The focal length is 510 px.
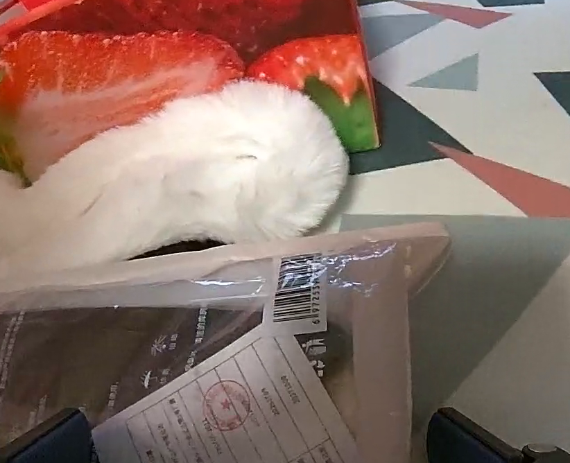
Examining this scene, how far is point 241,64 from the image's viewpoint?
0.811ft

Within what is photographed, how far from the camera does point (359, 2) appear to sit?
50.7 cm

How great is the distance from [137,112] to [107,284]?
0.127 meters

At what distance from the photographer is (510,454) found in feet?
0.294

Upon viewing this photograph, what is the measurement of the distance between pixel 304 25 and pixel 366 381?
0.175 meters

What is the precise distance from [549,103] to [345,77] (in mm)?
131

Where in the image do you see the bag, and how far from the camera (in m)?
(145, 336), 0.153 m

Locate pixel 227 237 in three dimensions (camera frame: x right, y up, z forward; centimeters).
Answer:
(-2.3, -0.2, 20.9)

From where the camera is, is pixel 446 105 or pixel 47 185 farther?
pixel 446 105

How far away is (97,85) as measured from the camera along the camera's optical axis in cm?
25.7

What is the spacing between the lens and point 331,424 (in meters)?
0.115

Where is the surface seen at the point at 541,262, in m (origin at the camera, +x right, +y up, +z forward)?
(0.103, -0.010, 0.189)

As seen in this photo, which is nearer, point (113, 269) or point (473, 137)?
point (113, 269)

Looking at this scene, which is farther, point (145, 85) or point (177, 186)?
point (145, 85)

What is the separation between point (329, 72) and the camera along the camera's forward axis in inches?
9.77

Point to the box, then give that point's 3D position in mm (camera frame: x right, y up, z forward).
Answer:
[159,41], at (-60, 95, 240)

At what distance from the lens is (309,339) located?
127mm

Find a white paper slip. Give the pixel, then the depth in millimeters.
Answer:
(227, 441), 119 millimeters

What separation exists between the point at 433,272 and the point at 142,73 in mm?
171

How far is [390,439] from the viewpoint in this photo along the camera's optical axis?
0.111 meters
